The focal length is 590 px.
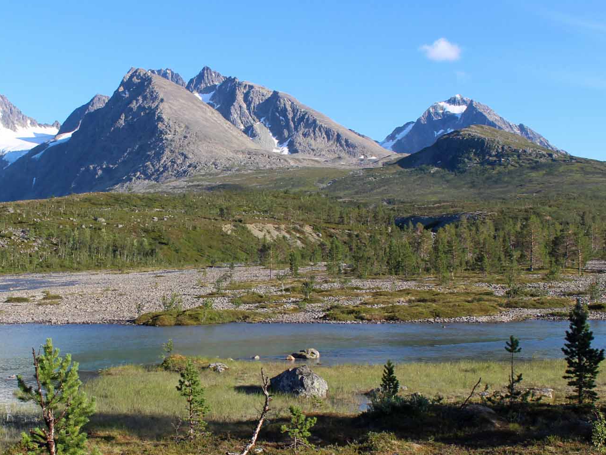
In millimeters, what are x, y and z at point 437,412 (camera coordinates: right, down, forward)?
(6203, 8727, 27655)

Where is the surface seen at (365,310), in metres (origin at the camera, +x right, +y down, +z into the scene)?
(7.92, 11.03, 76.99)

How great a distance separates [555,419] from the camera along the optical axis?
26530mm

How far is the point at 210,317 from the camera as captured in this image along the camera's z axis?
7119 centimetres

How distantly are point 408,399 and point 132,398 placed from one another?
16124mm

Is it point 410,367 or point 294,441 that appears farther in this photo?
point 410,367

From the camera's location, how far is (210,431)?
1023 inches

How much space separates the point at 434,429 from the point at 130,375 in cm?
2351

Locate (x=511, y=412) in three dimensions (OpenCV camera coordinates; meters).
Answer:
(9.40, 8.51, 27.33)

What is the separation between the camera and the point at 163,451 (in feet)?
75.0

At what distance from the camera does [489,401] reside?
3007 cm

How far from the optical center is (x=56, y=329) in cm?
6392

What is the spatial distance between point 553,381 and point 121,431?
88.3 feet

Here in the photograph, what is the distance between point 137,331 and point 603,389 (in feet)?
151

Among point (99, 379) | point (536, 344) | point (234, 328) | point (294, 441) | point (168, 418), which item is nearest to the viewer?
point (294, 441)

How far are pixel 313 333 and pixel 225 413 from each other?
111 ft

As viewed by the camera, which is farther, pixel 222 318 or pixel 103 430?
pixel 222 318

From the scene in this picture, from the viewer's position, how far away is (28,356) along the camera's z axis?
46.1 metres

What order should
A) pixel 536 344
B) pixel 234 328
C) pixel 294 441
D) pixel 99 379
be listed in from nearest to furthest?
pixel 294 441 < pixel 99 379 < pixel 536 344 < pixel 234 328

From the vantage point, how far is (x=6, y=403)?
3228 cm

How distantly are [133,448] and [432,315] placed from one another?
5625 cm

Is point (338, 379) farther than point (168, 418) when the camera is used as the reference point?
Yes

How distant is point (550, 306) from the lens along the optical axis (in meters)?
81.1
